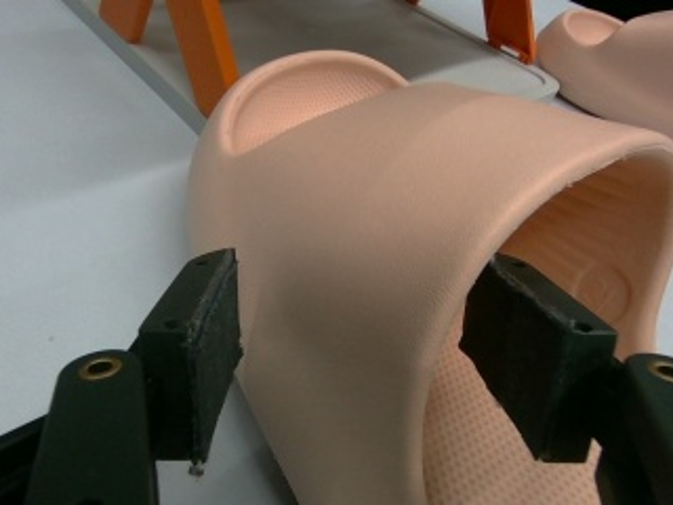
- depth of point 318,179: 3.6 inches
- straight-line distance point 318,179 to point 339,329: 1.2 inches
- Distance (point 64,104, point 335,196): 6.9 inches
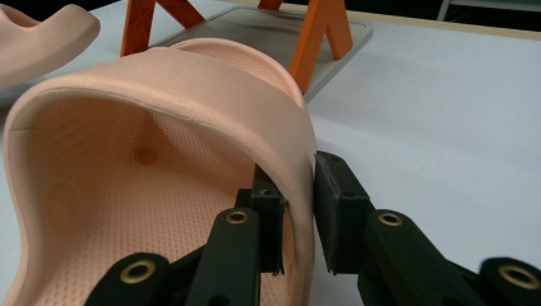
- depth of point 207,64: 3.8 inches
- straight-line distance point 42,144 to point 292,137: 3.4 inches
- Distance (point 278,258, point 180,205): 3.7 inches
